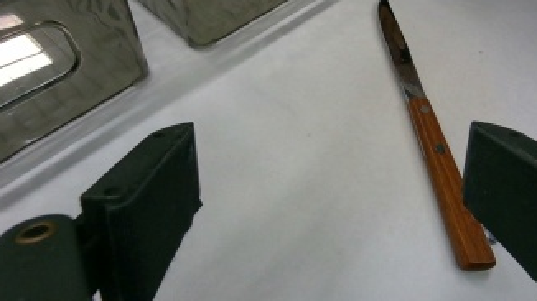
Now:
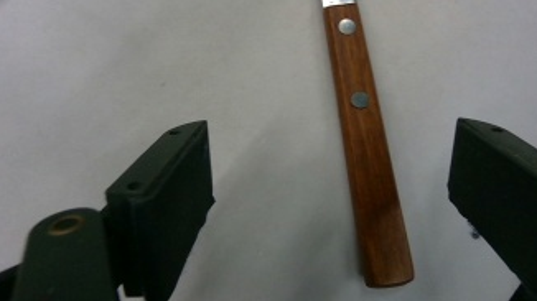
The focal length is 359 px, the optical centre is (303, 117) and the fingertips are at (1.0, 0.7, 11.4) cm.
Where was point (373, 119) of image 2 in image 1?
[449, 159]
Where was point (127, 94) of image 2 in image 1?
[285, 138]
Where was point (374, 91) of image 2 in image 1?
[446, 144]
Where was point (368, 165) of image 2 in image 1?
[451, 186]
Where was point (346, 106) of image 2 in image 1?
[431, 151]
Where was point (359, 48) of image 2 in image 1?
[434, 120]
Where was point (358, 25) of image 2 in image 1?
[431, 109]
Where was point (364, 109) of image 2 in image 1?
[443, 153]
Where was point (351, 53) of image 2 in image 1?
[430, 122]
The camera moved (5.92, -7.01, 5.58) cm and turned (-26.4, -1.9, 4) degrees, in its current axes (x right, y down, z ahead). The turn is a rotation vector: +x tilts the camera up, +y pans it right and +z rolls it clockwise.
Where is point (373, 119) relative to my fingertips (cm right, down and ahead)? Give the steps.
Same point in image 1: (449, 159)
Lens distortion: small
Corrected for the turn = (449, 159) rotated by (26.4, 1.9, -4) degrees = (470, -24)
Shift in y = -24 - 119 = -143 px
Pixels from centre = -24 - 117 = -141 px
Depth = (focal length × move down - pixels from centre × move ahead) / shift = (359 × (-7.01) - (-141) × 5.58) / (-143) = (-2516.59 - (-786.78)) / (-143) = -1729.81 / (-143) = 12.1 cm
Right of the camera = (x - centre x) × depth / focal length = (373 - 303) × 12.1 / 359 = 2.4 cm
Down from the camera = (y - centre y) × depth / focal length = (119 - 117) × 12.1 / 359 = 0.1 cm
From the fingertips = (right, down, depth) - fingertips = (2.4, 0.1, 12.1) - (1.0, 0.7, 11.4) = (1.4, -0.6, 0.7) cm
If I closed now, would that point be between the fingertips? maybe
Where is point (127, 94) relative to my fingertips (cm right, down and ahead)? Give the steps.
Same point in image 1: (285, 138)
Lens distortion: small
Corrected for the turn = (285, 138) rotated by (26.4, 1.9, -4) degrees = (292, -35)
Shift in x = 292 - 127 = 165 px
Pixels from centre = 292 - 303 = -11 px
Depth = (focal length × move right - pixels from centre × move ahead) / shift = (359 × 5.92 - (-11) × 5.58) / 165 = (2125.28 - (-61.38)) / 165 = 2186.66 / 165 = 13.3 cm
Right of the camera = (x - centre x) × depth / focal length = (127 - 303) × 13.3 / 359 = -6.5 cm
Down from the camera = (y - centre y) × depth / focal length = (94 - 117) × 13.3 / 359 = -0.9 cm
From the fingertips = (right, down, depth) - fingertips = (-6.5, -0.9, 13.3) - (1.0, 0.7, 11.4) = (-7.5, -1.6, 1.9) cm
If I closed now, would that point be between the fingertips? no
